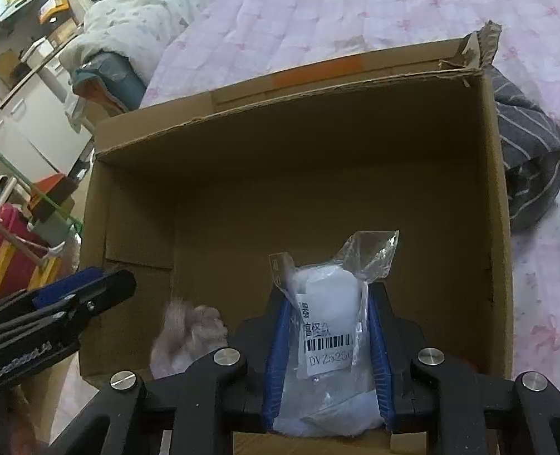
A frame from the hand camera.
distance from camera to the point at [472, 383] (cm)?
6.3

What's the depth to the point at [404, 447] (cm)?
13.7

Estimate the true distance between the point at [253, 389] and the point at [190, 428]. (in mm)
20

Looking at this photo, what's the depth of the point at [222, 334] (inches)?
10.5

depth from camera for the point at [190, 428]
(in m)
0.059

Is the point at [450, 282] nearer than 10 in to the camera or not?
yes

